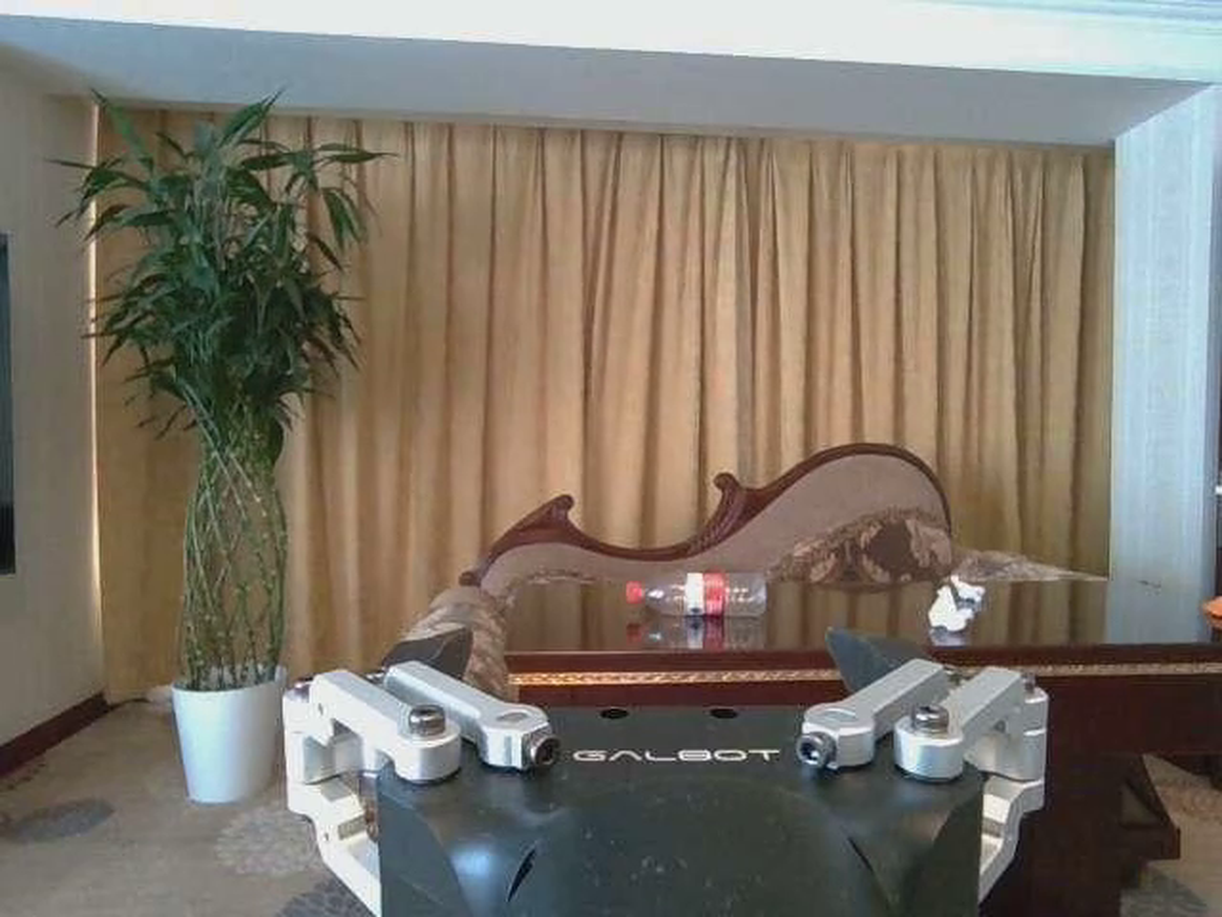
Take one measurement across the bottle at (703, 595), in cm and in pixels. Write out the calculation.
Physical span: about 20.6 cm
Edges: (627, 595), (764, 595)
Span in pixels = 764 - 627 = 137 px
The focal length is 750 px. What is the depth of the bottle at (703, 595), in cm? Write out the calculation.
Depth = focal length * physical span / span in pixels = 750 * 20.6 / 137 = 112.8 cm
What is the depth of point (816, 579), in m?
2.36
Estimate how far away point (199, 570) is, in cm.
226.5
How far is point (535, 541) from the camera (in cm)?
253.3
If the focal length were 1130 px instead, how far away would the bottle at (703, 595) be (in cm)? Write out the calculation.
Depth = focal length * physical span / span in pixels = 1130 * 20.6 / 137 = 169.9 cm
